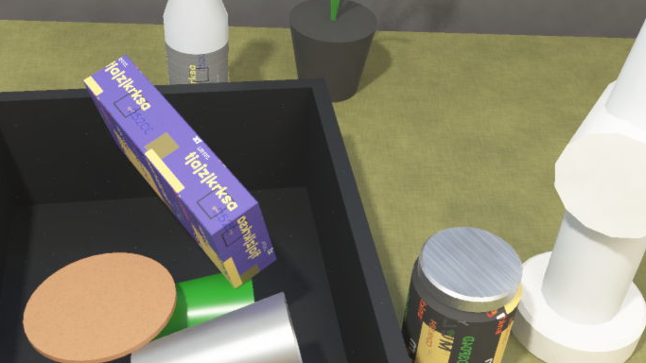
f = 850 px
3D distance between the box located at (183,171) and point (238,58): 0.443m
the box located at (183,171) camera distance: 0.590m
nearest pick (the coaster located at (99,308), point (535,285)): The coaster located at (99,308)
